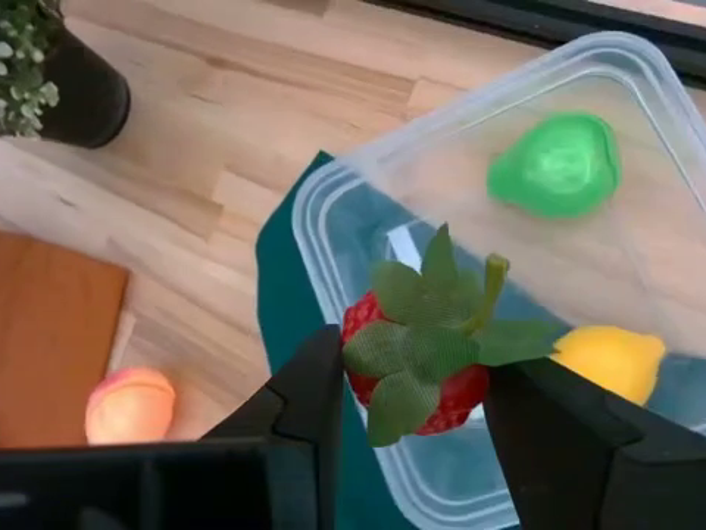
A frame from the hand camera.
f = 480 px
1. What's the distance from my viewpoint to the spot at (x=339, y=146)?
30.2 centimeters
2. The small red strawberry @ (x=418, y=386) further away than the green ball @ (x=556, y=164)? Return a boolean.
False
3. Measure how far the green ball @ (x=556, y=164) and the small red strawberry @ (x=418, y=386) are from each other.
16.5 centimeters
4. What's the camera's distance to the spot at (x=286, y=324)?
28.0 centimeters
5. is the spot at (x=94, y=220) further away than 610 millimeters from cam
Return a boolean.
False
